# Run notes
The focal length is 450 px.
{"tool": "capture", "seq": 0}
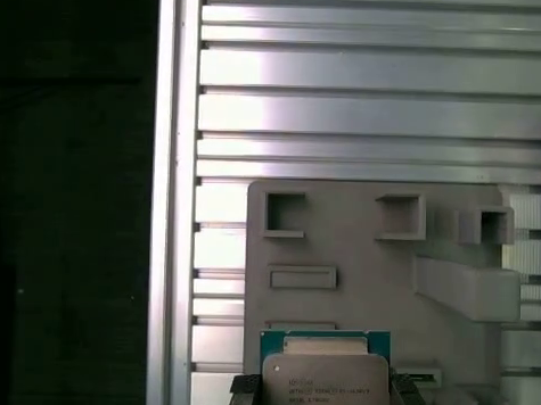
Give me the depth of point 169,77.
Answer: approximately 40.0 centimeters
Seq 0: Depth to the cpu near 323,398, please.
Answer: approximately 14.6 centimeters
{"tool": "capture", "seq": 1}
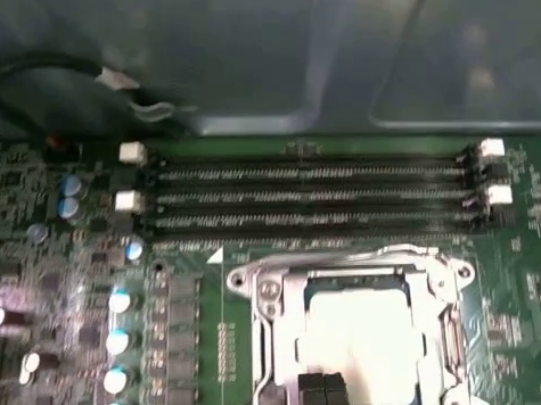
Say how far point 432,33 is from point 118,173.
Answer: approximately 12.5 centimeters
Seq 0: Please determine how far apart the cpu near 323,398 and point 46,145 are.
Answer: approximately 129.0 centimeters
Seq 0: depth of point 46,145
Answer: approximately 125.5 centimeters
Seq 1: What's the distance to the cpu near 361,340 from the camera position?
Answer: approximately 17.0 centimeters
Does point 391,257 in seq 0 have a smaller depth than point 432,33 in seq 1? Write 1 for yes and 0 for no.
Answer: 0
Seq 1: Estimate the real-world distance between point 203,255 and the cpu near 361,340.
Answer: approximately 7.2 centimeters
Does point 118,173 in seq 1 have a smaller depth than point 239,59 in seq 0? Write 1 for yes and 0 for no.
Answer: 1
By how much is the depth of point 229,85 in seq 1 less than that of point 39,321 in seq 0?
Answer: 105.5 centimeters
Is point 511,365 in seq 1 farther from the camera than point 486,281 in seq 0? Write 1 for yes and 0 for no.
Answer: 0
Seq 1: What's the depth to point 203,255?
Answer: approximately 18.7 centimeters
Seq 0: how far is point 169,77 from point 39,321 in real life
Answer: approximately 106.8 centimeters
